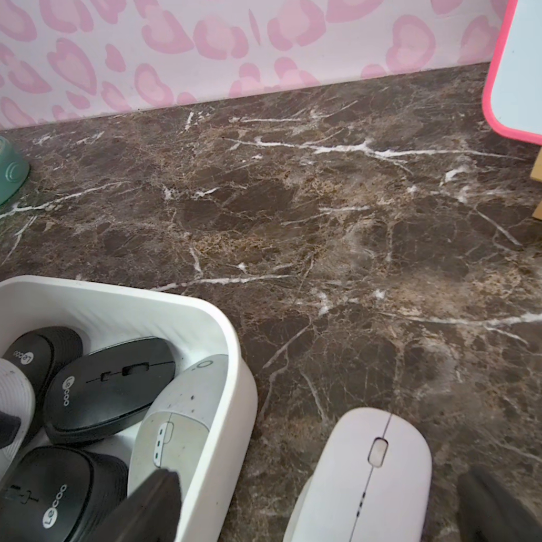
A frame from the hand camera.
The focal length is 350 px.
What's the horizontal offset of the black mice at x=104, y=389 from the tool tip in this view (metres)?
left: 0.145
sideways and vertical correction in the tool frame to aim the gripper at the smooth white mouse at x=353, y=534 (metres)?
right: 0.018, then down: 0.083
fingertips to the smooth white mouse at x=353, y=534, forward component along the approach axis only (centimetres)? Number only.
3.8
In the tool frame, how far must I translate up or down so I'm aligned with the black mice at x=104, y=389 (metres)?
down: 0.079
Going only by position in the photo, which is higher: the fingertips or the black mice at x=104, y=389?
the black mice at x=104, y=389
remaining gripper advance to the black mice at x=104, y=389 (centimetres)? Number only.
12.4
